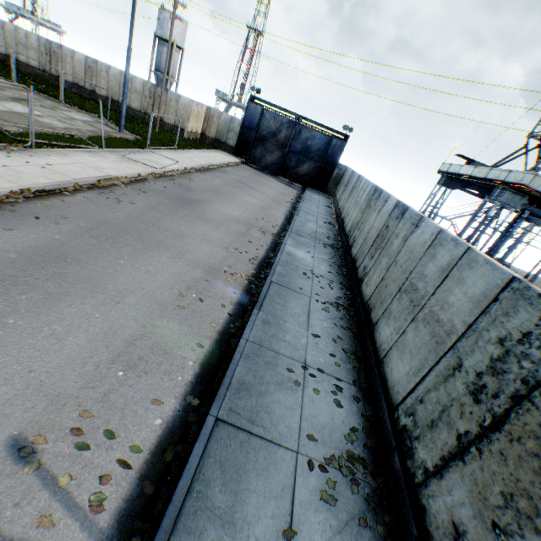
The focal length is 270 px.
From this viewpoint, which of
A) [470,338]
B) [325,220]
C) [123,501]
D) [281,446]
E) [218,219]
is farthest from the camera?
[325,220]

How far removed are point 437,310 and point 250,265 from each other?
19.3 ft

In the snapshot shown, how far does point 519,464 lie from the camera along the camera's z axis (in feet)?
8.63

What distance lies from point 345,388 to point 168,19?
52.4 metres

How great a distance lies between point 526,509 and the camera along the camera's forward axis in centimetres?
244

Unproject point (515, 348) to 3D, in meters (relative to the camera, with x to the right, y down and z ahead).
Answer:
(2.84, 0.91, 3.14)

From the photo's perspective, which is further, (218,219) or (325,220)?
(325,220)

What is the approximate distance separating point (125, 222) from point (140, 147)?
11.7m

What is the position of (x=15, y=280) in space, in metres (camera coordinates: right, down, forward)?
(-4.91, 0.19, 5.21)

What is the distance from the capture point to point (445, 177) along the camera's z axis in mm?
25719

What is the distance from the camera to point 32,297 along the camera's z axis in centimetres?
501

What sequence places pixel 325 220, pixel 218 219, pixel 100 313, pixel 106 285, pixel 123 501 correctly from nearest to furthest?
pixel 123 501 → pixel 100 313 → pixel 106 285 → pixel 218 219 → pixel 325 220

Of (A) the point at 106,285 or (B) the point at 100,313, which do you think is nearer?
(B) the point at 100,313

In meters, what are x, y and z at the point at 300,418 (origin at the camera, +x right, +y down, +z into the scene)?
(0.51, 2.53, 4.62)

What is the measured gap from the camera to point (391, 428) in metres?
4.58

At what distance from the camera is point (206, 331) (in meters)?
5.86

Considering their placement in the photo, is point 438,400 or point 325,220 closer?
point 438,400

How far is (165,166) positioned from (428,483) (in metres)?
17.1

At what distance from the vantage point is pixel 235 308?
6.91 m

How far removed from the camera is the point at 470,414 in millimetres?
3342

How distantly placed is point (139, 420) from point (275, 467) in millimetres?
2054

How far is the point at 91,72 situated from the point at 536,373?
37311 mm

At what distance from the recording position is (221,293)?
726cm
